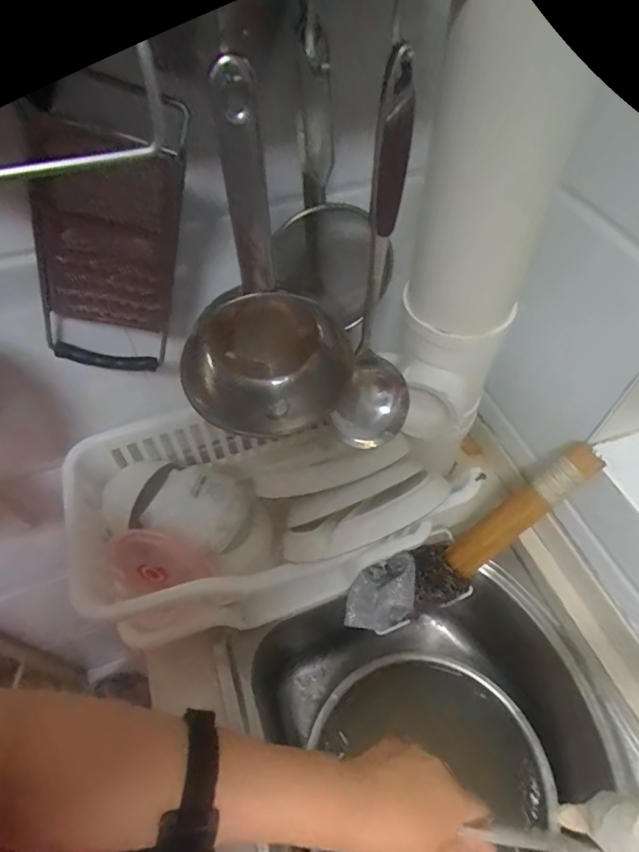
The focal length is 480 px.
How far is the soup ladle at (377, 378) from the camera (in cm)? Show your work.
Edges: (413, 51), (353, 448)
Physical size ≈ 33.3 cm
Size in the image = sqrt((413 - 353)^2 + (448 - 51)^2) = 402 px
Depth = focal length * physical size / size in the image = 480 * 33.3 / 402 = 39.8 cm
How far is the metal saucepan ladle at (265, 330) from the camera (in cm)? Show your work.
Edges: (248, 60), (210, 424)
Physical size ≈ 29.9 cm
Size in the image = sqrt((248 - 210)^2 + (424 - 60)^2) = 366 px
Depth = focal length * physical size / size in the image = 480 * 29.9 / 366 = 39.2 cm
